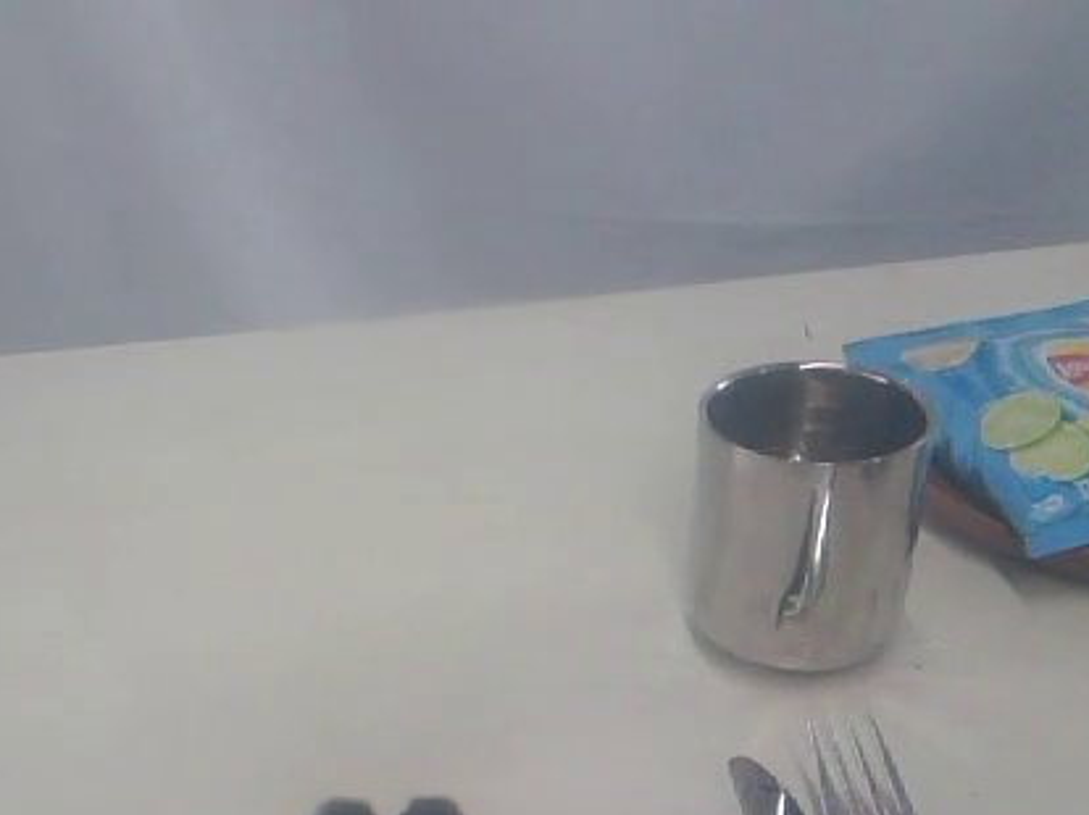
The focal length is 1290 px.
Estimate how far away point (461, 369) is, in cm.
64.0
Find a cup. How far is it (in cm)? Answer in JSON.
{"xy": [811, 558], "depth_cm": 39.0}
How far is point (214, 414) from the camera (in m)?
0.622
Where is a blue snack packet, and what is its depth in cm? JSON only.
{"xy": [1087, 414], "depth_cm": 44.5}
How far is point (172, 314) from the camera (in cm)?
85.4
